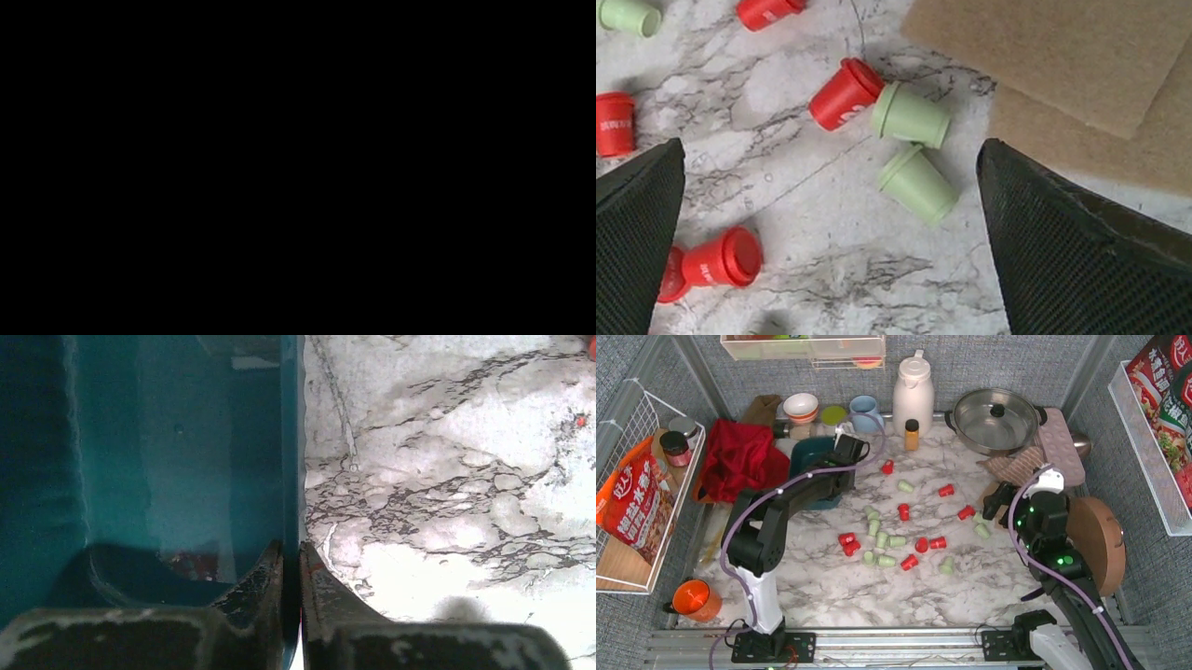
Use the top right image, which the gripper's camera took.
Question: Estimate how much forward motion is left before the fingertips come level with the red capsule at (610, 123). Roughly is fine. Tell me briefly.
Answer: I'd say 15 cm.

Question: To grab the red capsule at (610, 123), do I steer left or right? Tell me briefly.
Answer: Looks like left.

